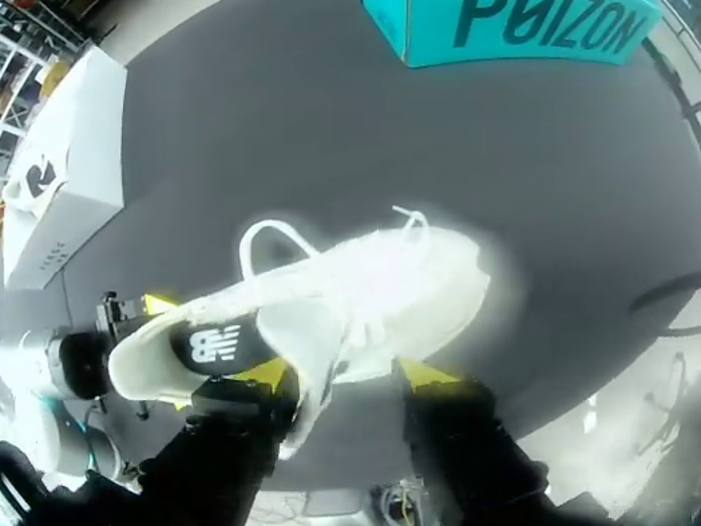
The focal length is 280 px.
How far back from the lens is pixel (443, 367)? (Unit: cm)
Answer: It's 22 centimetres away.
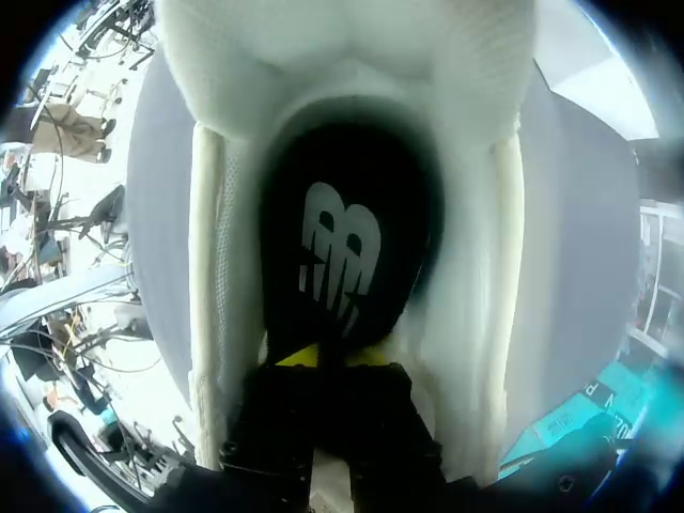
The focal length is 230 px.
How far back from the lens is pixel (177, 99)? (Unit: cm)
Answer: It's 11 centimetres away.
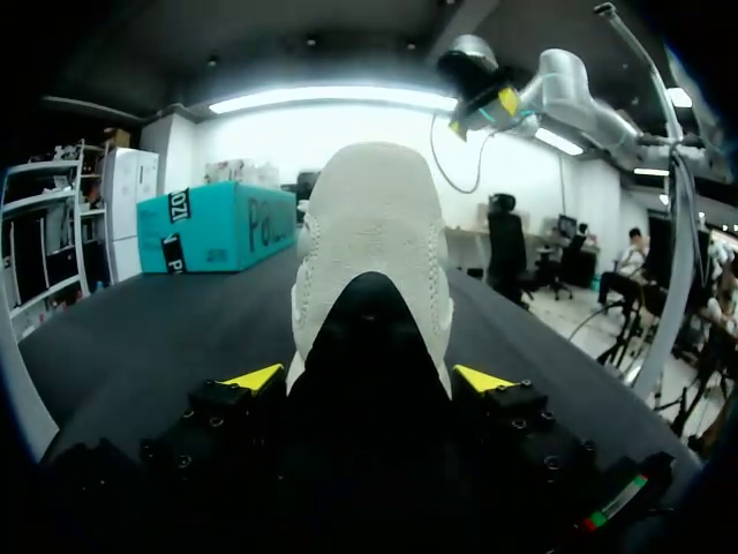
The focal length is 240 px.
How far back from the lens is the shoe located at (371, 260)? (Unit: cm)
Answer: It's 7 centimetres away.
